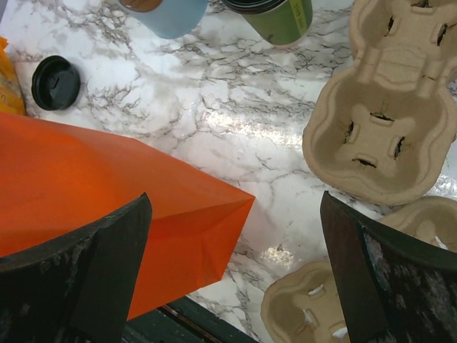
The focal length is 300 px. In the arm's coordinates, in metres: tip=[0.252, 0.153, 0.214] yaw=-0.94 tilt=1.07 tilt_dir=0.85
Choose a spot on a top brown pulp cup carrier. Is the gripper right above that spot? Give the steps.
Top brown pulp cup carrier: pixel (380, 132)
Spot straight below the gripper: (310, 206)
Gap right in the picture ≈ 0.075 m
Gap up in the picture ≈ 0.065 m
Picture right, in the arm's axes = (cos(yaw), sin(yaw)) = (cos(-0.94), sin(-0.94)) = (0.590, -0.808)
Picture up, in the arm's axes = (-sin(yaw), cos(yaw)) = (0.808, 0.590)
Move = gap right × picture right + gap up × picture up = 0.075 × (0.590, -0.808) + 0.065 × (0.808, 0.590) = (0.097, -0.022) m
Target = tip + move = (0.252, 0.153) + (0.097, -0.022) = (0.349, 0.131) m
Distance to move = √(0.097² + (-0.022)²) = 0.099 m
Lined up (within 0.02 m)? 0.099 ≥ 0.02, so no
